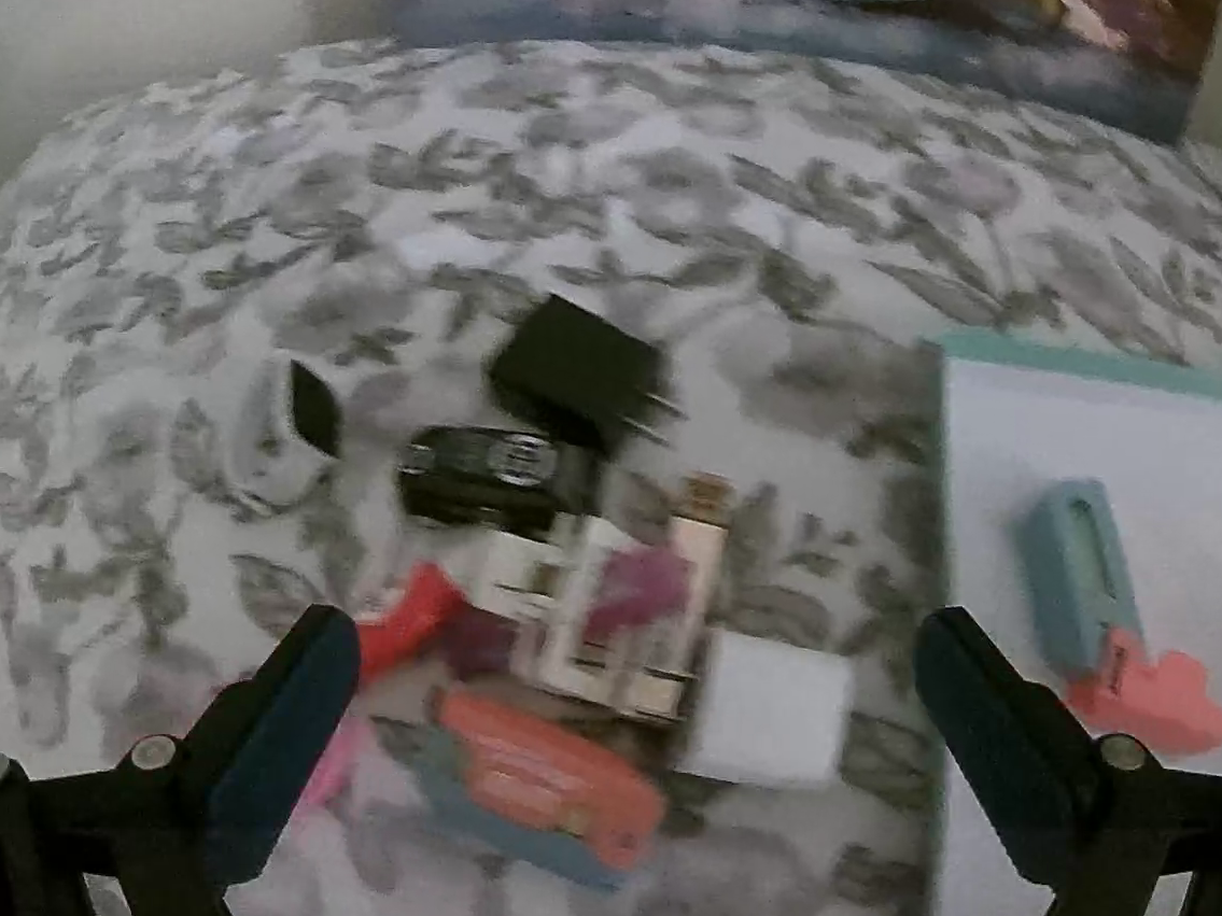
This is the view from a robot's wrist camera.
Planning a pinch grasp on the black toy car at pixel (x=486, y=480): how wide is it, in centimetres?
Somewhere near 3.2 cm.
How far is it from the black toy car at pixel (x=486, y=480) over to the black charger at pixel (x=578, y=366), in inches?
Close to 2.0 in.
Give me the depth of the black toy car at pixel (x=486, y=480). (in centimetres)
The camera is 20.5 cm from the black toy car at pixel (x=486, y=480).
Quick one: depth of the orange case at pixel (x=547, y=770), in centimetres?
About 16.1 cm.
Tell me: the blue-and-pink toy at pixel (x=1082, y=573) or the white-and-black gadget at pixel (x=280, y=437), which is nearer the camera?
The blue-and-pink toy is the nearer one.
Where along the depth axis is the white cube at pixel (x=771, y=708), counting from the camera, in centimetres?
Estimated at 16.1 cm.
